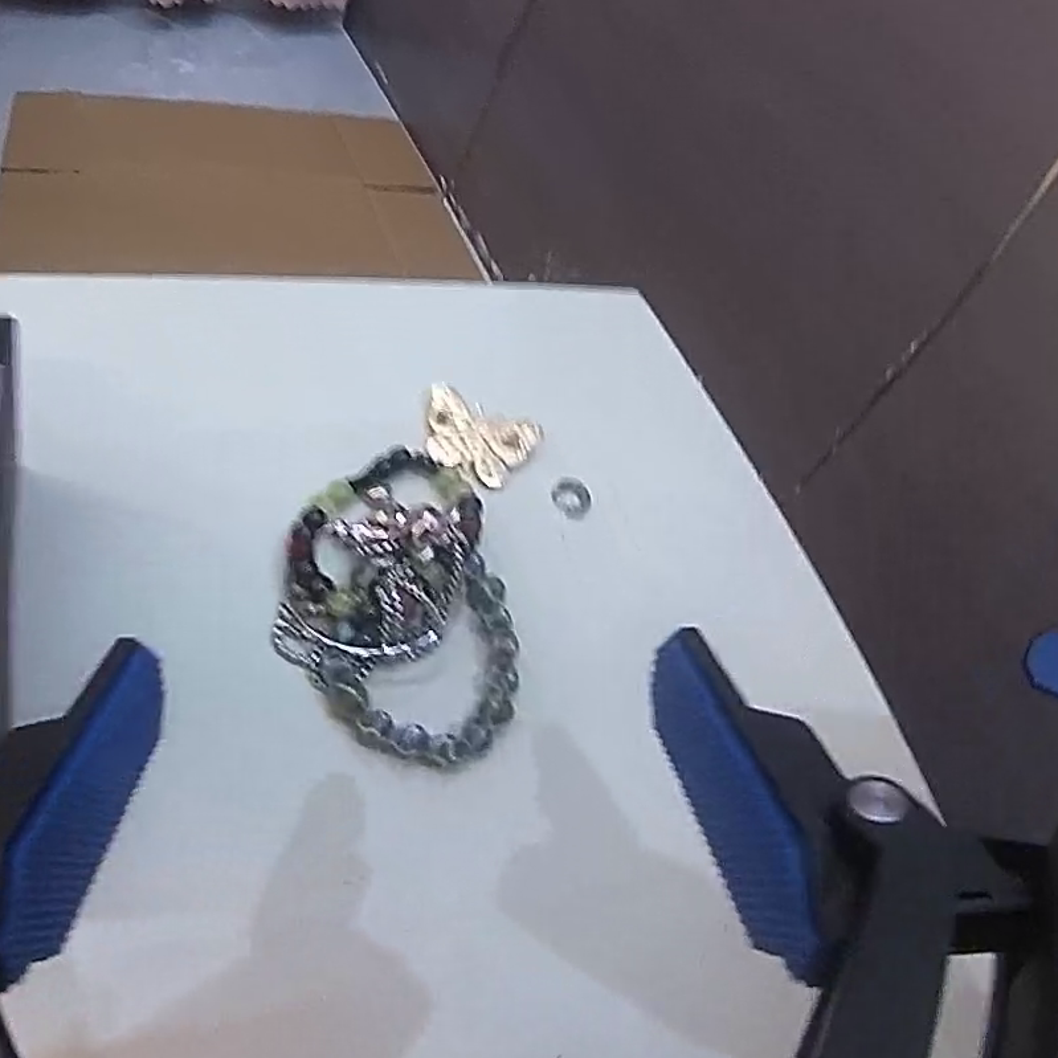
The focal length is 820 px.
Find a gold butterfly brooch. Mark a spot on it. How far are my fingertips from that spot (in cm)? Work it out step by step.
Where the fingertips would meet: at (409, 638), depth ≈ 13.1 cm
Gold butterfly brooch: at (487, 446), depth ≈ 28.2 cm
Ahead = object depth − fingertip depth = 28.2 − 13.1 = 15.1 cm
Right of the fingertips ≈ 2.7 cm
Down from the fingertips ≈ -2.8 cm
Straight-line distance = √(ahead² + right² + down²) = √(15.1² + 2.7² + (-2.8)²) = 15.6 cm
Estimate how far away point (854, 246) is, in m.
0.623
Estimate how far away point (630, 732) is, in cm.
22.4
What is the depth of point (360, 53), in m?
1.577
